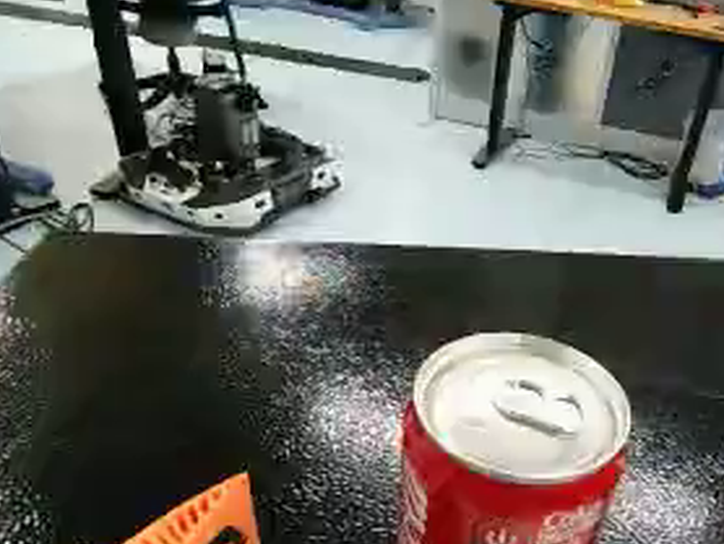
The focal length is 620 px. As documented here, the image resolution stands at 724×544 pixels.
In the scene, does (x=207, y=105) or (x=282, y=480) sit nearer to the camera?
(x=282, y=480)

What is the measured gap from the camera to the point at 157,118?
8.739 feet

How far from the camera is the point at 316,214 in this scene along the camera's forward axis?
2351mm

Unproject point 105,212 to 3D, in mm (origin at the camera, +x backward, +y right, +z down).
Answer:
(-2293, -810, -178)

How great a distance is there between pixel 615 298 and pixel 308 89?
3489 mm

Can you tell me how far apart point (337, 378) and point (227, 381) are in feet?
0.171

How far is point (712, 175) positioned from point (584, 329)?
8.654ft

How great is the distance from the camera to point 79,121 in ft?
10.084

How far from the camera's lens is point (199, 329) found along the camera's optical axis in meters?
0.356

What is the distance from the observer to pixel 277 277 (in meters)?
0.403

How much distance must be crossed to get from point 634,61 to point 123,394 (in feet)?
9.867

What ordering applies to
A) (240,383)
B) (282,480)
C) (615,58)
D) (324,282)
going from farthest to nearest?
1. (615,58)
2. (324,282)
3. (240,383)
4. (282,480)

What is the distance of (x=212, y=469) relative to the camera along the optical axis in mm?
272

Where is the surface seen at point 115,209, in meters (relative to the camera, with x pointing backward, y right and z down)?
(-2.313, -0.784, -0.189)

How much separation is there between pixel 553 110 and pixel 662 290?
114.36 inches

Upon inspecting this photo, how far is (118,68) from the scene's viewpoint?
2228 millimetres

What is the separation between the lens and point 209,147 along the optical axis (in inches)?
88.63

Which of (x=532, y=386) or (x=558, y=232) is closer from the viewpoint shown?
(x=532, y=386)

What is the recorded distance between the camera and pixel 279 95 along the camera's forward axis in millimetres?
3583

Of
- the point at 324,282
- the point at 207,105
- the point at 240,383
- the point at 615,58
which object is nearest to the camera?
the point at 240,383

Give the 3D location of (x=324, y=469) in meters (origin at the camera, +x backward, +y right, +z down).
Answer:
(-0.270, -0.016, 0.086)

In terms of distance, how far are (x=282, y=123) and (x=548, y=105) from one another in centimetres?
127.9
